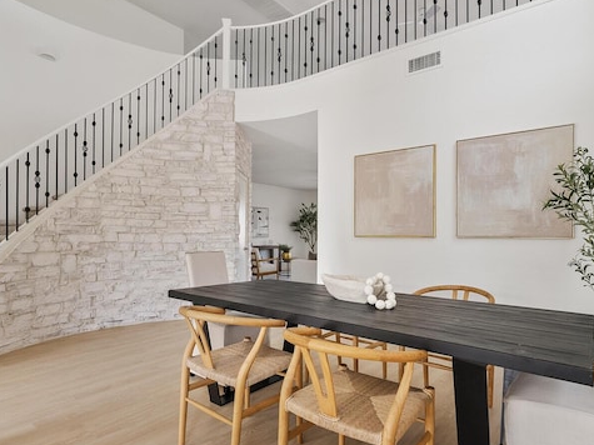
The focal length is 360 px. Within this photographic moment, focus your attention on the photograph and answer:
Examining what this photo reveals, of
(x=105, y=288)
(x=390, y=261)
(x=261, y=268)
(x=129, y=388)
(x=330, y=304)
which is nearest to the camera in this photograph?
(x=330, y=304)

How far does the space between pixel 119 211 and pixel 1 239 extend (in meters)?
1.19

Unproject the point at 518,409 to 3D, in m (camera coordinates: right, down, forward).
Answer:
(0.86, 0.72, 1.35)

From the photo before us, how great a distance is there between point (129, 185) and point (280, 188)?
639 cm

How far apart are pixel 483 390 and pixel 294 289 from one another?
1511 millimetres

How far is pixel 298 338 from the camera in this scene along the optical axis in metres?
1.33

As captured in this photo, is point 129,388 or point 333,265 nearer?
point 129,388

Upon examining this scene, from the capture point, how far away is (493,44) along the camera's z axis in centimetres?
334

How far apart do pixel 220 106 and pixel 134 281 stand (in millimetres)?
2696

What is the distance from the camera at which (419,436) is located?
2.06 m

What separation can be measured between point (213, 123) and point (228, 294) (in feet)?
11.4

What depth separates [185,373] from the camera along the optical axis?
2.00 metres

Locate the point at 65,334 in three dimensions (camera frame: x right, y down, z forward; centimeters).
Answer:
(-267, 130, 431)

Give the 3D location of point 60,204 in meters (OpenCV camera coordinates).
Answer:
(-2.72, -0.21, 4.35)

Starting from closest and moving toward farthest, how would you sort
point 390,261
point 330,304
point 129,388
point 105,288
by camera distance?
point 330,304 → point 129,388 → point 390,261 → point 105,288

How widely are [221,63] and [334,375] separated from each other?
551 centimetres

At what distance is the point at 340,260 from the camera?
4344 mm

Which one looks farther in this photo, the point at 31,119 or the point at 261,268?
the point at 261,268

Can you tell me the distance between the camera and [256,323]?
1686 mm

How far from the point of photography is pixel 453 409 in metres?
2.34

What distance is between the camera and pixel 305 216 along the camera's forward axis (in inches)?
439

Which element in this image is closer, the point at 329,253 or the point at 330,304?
the point at 330,304

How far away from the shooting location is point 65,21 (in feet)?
19.2
